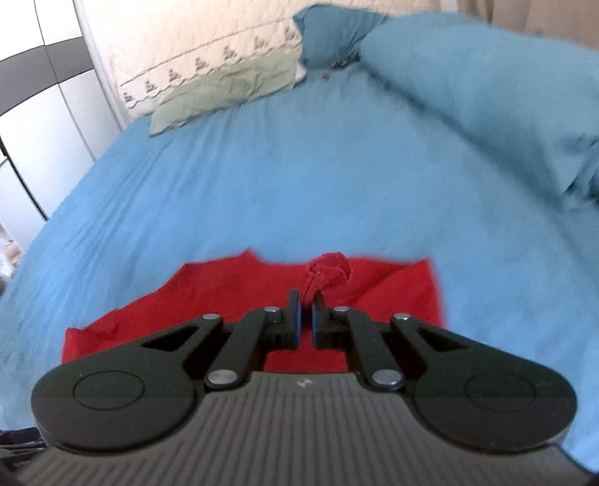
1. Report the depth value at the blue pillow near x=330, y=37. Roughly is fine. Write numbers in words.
Ninety-four centimetres.
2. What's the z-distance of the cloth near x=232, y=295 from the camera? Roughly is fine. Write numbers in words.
Twenty-seven centimetres.
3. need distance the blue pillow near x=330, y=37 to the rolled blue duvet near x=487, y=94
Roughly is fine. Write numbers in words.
Ninety-three centimetres.
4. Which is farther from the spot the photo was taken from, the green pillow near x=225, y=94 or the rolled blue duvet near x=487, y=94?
The green pillow.
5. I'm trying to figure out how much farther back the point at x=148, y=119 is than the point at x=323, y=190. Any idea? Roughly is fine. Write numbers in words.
Seventy-eight centimetres.
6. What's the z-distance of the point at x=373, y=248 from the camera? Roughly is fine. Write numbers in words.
Thirty centimetres.
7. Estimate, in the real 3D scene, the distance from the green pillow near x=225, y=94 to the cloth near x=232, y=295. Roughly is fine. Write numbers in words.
Ninety-one centimetres.
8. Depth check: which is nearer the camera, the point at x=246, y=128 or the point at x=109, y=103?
The point at x=246, y=128.
